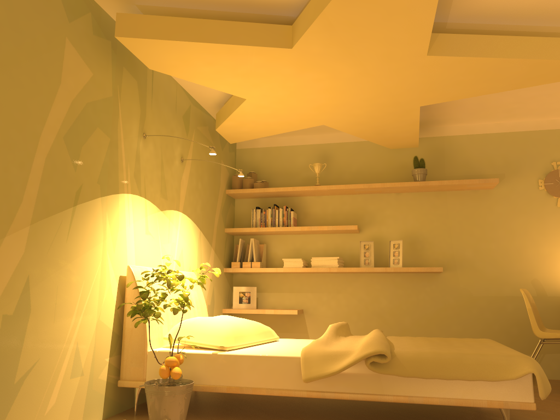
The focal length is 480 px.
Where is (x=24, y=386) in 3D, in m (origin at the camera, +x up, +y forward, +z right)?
(-0.80, 2.21, -1.16)

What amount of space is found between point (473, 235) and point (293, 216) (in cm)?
174

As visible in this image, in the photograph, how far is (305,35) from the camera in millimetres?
2720

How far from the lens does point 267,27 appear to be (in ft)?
9.44

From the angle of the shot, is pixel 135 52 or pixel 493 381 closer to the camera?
pixel 493 381

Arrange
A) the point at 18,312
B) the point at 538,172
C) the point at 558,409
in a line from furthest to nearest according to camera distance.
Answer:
the point at 538,172 > the point at 558,409 > the point at 18,312

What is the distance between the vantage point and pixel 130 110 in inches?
125

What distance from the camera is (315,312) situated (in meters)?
4.86

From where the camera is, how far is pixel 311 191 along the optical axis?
190 inches

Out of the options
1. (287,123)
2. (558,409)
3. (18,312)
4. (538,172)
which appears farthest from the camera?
(538,172)

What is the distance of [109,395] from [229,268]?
2.10 m

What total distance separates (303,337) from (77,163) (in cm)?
300

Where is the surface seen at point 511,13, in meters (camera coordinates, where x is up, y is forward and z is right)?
(1.18, 2.93, 1.40)

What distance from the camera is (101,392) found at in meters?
2.78

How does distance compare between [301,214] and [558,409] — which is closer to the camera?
[558,409]

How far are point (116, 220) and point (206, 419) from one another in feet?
4.26

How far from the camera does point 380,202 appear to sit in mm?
4896

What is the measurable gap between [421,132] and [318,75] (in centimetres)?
208

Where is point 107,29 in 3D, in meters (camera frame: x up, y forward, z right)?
(1.10, 2.95, -1.05)

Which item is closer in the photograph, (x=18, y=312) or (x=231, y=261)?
(x=18, y=312)

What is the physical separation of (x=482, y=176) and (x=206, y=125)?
8.84ft

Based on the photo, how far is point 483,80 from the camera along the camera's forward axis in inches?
128

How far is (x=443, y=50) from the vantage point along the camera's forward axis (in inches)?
116
